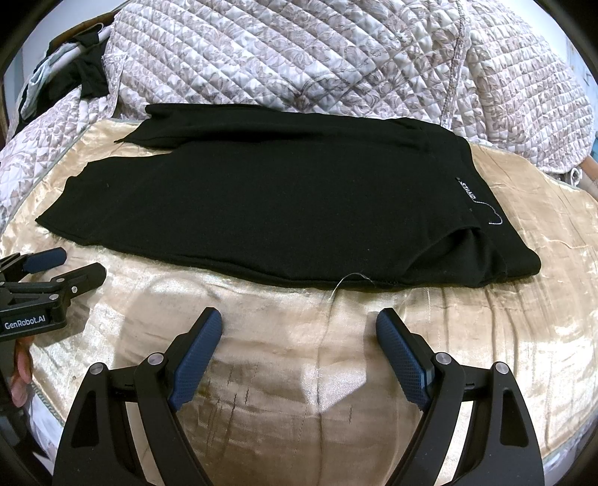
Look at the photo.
Question: Can you tell how far the surface at [317, 140] is from the camera?
Answer: Approximately 240 millimetres

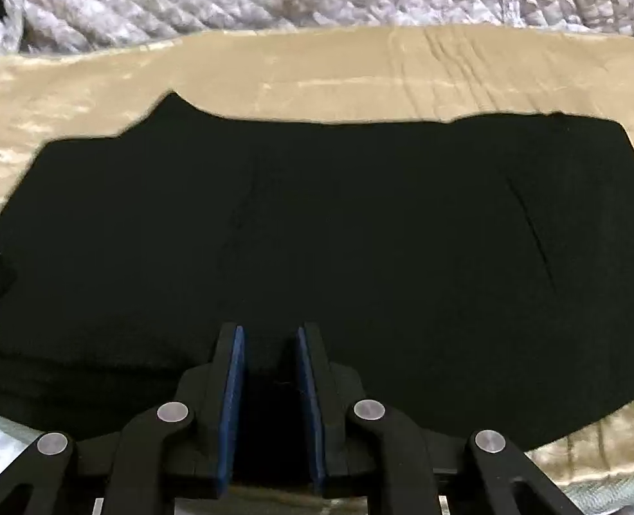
Question: Can you tell how far the surface at [329, 164] is from the camera?
Answer: Approximately 195 millimetres

